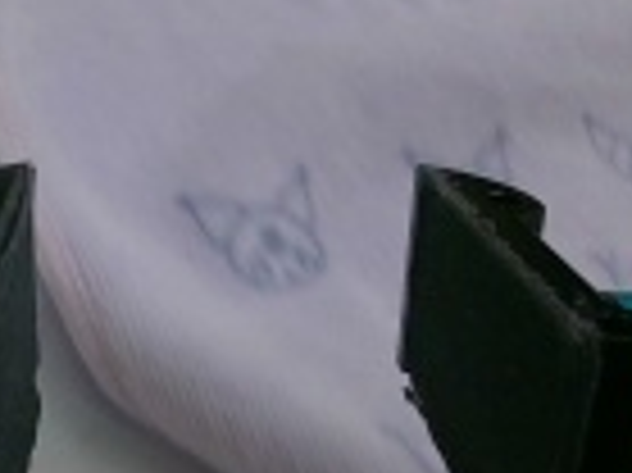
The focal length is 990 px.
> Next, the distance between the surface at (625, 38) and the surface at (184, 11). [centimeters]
12.7
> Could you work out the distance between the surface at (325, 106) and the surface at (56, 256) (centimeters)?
7.9
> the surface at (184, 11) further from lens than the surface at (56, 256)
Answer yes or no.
Yes
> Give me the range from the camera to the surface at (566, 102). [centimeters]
25.8
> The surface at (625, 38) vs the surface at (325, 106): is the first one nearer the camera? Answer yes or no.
No
